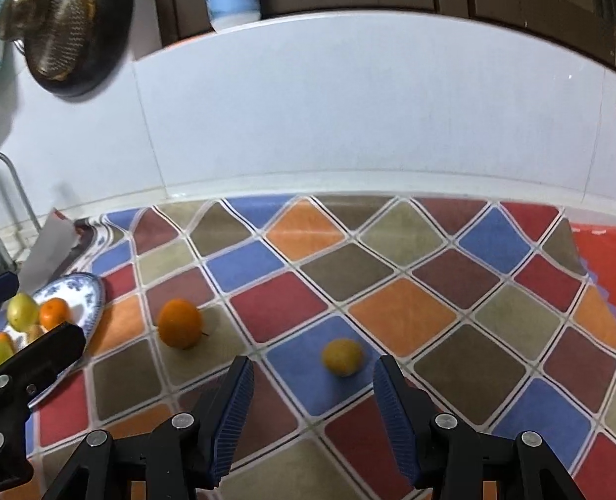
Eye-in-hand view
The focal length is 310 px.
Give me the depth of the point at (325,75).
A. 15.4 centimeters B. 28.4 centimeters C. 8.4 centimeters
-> B
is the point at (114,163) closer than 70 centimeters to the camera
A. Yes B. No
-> A
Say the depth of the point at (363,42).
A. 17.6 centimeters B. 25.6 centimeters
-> B
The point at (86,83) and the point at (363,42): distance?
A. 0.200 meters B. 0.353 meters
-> B
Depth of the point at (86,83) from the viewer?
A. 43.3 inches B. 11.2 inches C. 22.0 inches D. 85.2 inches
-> B
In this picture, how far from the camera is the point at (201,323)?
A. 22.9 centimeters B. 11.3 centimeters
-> A
